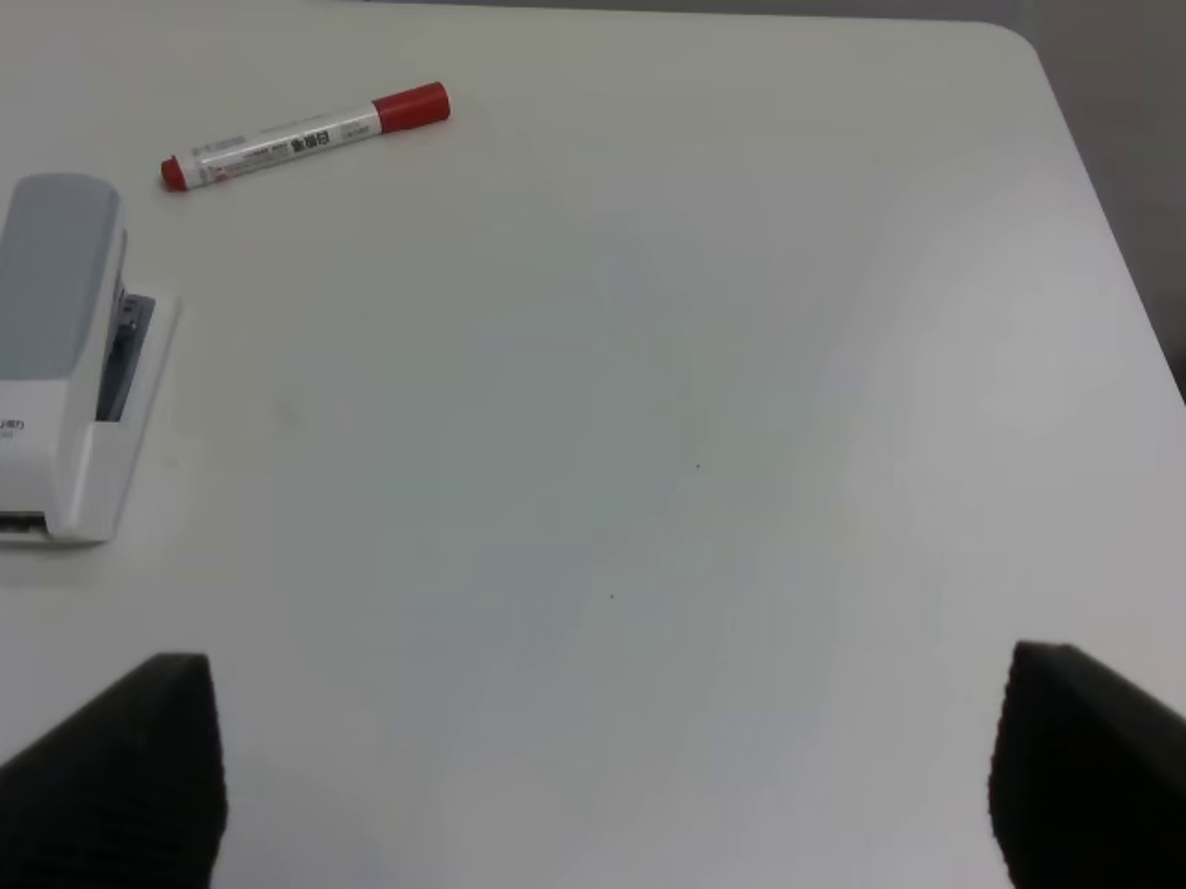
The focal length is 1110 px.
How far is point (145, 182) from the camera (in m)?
0.554
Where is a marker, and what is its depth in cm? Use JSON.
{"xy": [306, 136], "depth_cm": 56.0}
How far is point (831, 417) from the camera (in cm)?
47.8
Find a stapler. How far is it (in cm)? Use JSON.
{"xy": [65, 350], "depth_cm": 38.9}
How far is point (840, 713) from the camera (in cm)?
39.7
